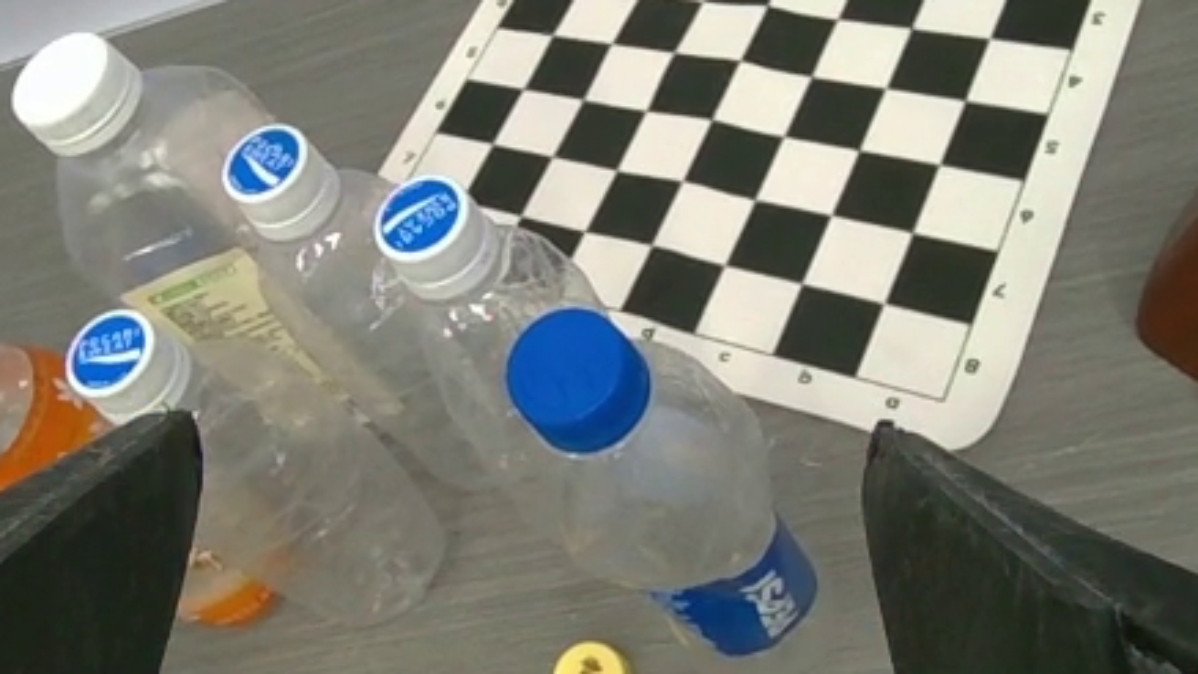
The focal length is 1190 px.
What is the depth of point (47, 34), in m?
0.815
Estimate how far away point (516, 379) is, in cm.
27.1
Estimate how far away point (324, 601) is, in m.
0.477
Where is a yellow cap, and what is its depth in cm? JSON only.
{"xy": [593, 669], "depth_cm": 46.4}
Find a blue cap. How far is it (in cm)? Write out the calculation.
Pixel: (577, 365)
Opposite edges: (525, 329), (628, 432)
Apparent span = √((628 - 525)² + (432 - 329)²) = 146 px
Real span ≈ 3.3 cm
Depth = focal length × real span / apparent span = 1190 × 3.3 / 146 = 26.9 cm
